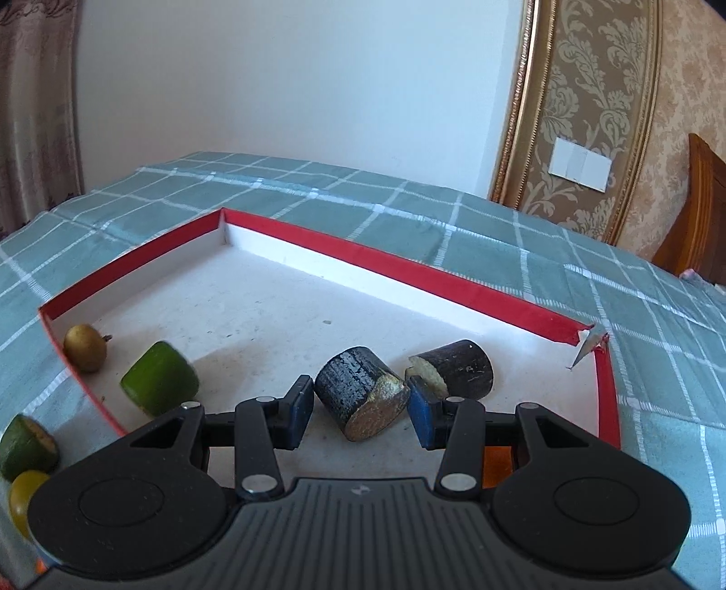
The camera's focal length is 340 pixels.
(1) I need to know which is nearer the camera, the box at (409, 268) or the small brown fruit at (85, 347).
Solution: the small brown fruit
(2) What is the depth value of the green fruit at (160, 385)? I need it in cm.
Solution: 12.9 cm
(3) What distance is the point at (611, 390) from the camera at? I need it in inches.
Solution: 5.8 in
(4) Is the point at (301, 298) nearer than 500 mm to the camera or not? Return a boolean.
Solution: true
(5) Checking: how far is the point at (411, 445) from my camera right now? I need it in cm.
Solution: 15.4 cm
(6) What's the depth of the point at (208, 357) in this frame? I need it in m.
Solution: 0.183 m
